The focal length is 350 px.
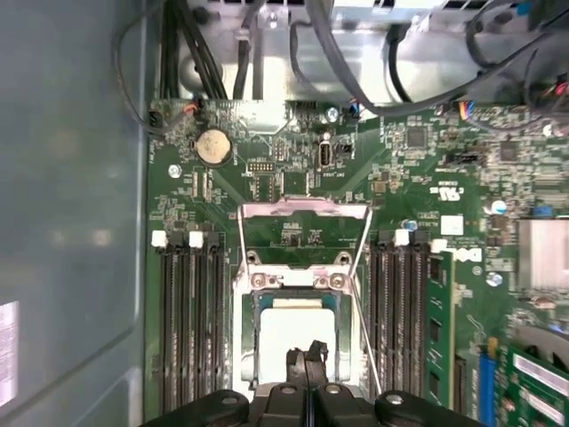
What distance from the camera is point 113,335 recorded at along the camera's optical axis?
0.17 meters

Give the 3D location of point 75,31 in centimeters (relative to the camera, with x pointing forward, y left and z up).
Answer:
(14.0, 8.3, 7.5)

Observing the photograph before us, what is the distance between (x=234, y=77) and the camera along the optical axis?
0.757ft

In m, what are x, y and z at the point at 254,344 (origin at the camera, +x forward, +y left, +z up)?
(0.208, 0.017, -0.075)

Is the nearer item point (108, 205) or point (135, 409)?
point (108, 205)

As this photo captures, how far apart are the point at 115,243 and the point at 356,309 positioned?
139mm

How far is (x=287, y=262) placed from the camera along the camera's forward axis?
21.3 cm

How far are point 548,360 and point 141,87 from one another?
10.18 inches

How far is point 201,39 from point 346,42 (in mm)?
94

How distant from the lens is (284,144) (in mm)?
215

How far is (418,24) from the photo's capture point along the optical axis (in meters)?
0.23

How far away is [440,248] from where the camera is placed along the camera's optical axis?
195 millimetres

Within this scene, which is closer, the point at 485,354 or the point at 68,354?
the point at 68,354

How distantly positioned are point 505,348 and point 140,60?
26.4cm

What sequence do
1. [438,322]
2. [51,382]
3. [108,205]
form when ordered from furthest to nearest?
[438,322]
[108,205]
[51,382]

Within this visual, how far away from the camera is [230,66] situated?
23.1cm

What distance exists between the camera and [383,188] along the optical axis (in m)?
0.21
